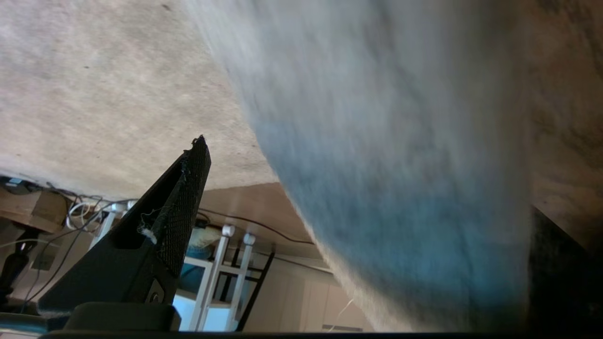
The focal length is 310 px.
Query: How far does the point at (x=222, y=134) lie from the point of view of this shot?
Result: That's 38.8 cm.
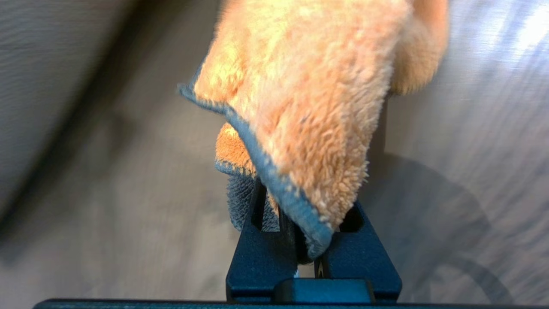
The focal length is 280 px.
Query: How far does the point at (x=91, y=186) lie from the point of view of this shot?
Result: That's 22.2 cm.
